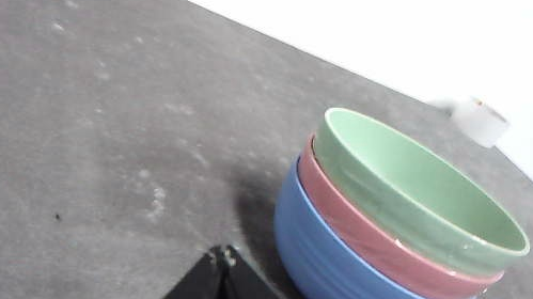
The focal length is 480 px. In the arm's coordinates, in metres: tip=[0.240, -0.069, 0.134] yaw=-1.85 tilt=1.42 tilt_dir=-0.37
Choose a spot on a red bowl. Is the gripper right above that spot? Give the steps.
Red bowl: pixel (407, 267)
Spot straight below the gripper: below the image
Gap right in the image ≈ 0.132 m
Gap up in the image ≈ 0.097 m
Image right, in the arm's axes = (cos(yaw), sin(yaw)) = (cos(-1.85), sin(-1.85)) = (-0.276, -0.961)
Image up, in the arm's axes = (-sin(yaw), cos(yaw)) = (0.961, -0.276)
Move = gap right × image right + gap up × image up = 0.132 × (-0.276, -0.961) + 0.097 × (0.961, -0.276) = (0.057, -0.154) m
Target = tip + move = (0.240, -0.069) + (0.057, -0.154) = (0.297, -0.223) m
Length of the move = √(0.057² + (-0.154)²) = 0.164 m
Lined up (within 0.02 m)? 0.164 ≥ 0.02, so no
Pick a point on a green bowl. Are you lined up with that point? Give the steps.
Green bowl: pixel (452, 230)
Spot straight below the gripper: below the image
Gap right in the image ≈ 0.136 m
Gap up in the image ≈ 0.096 m
Image right, in the arm's axes = (cos(yaw), sin(yaw)) = (cos(-1.85), sin(-1.85)) = (-0.276, -0.961)
Image up, in the arm's axes = (-sin(yaw), cos(yaw)) = (0.961, -0.276)
Move = gap right × image right + gap up × image up = 0.136 × (-0.276, -0.961) + 0.096 × (0.961, -0.276) = (0.055, -0.157) m
Target = tip + move = (0.240, -0.069) + (0.055, -0.157) = (0.295, -0.226) m
Length of the move = √(0.055² + (-0.157)²) = 0.166 m
Lined up (within 0.02 m)? 0.166 ≥ 0.02, so no
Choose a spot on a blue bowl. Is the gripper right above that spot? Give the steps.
Blue bowl: pixel (331, 274)
Spot straight below the gripper: below the image
Gap right in the image ≈ 0.110 m
Gap up in the image ≈ 0.113 m
Image right, in the arm's axes = (cos(yaw), sin(yaw)) = (cos(-1.85), sin(-1.85)) = (-0.276, -0.961)
Image up, in the arm's axes = (-sin(yaw), cos(yaw)) = (0.961, -0.276)
Move = gap right × image right + gap up × image up = 0.110 × (-0.276, -0.961) + 0.113 × (0.961, -0.276) = (0.078, -0.137) m
Target = tip + move = (0.240, -0.069) + (0.078, -0.137) = (0.318, -0.206) m
Length of the move = √(0.078² + (-0.137)²) = 0.158 m
Lined up (within 0.02 m)? 0.158 ≥ 0.02, so no
